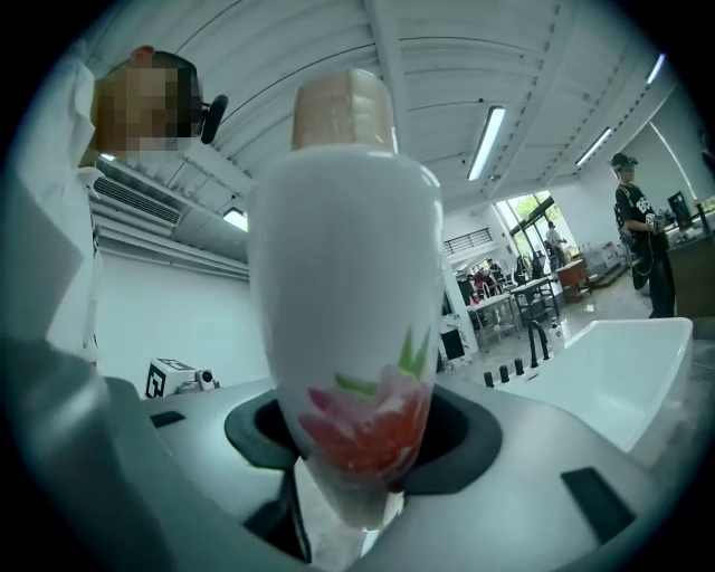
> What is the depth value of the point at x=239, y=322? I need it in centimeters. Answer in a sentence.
Looking through the camera, the point at x=239, y=322 is about 267.6 cm away.
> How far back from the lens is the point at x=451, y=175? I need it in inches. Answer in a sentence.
The point at x=451, y=175 is at a depth of 91.3 in.
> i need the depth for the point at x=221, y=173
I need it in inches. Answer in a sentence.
The point at x=221, y=173 appears at a camera distance of 47.5 in.
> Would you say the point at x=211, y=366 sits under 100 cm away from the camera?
No
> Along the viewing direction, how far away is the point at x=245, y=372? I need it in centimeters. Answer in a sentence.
The estimated depth of the point at x=245, y=372 from the camera is 238.0 cm.
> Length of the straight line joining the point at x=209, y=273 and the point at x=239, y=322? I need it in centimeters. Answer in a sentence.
Measured point to point, the point at x=209, y=273 and the point at x=239, y=322 are 102.5 cm apart.
